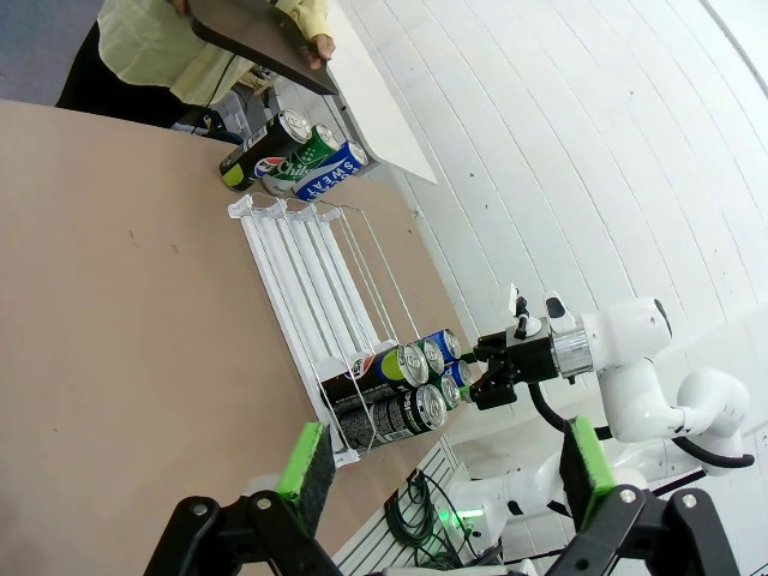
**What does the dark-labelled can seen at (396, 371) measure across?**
5.4 centimetres

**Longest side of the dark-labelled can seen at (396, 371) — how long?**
13.3 centimetres

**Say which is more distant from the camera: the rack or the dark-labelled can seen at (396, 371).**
The rack

